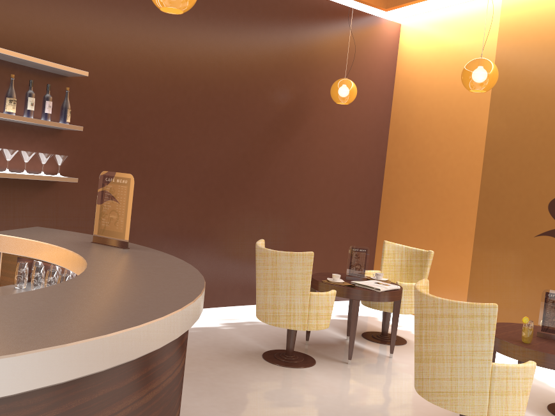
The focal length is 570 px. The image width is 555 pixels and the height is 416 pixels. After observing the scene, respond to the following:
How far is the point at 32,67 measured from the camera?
434 cm

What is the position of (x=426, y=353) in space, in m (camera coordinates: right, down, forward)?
(0.89, 0.87, 3.43)

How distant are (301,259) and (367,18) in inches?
154

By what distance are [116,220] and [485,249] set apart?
4428mm

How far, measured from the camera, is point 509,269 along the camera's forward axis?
235 inches

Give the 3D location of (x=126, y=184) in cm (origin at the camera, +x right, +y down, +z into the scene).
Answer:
(-84, -13, 311)

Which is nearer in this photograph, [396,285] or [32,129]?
[32,129]

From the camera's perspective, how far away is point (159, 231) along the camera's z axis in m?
5.63

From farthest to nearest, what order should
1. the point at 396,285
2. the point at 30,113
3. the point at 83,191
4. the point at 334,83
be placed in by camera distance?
the point at 334,83, the point at 396,285, the point at 83,191, the point at 30,113

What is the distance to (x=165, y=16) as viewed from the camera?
5387mm

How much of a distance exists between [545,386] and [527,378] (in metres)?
2.16

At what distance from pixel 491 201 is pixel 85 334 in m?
5.49

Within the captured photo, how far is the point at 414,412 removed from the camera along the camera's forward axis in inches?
164

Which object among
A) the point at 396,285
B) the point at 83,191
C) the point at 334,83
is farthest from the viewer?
the point at 334,83

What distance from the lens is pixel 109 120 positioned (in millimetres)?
5047

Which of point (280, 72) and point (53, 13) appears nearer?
point (53, 13)

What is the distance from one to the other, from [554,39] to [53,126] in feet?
15.8

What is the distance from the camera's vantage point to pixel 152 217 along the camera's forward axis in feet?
18.2

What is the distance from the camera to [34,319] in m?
1.58

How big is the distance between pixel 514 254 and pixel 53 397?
5.40 metres

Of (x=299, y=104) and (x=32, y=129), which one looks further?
(x=299, y=104)

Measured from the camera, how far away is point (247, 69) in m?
6.18

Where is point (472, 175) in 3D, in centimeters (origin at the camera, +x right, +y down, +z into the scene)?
(218, -37, 643)
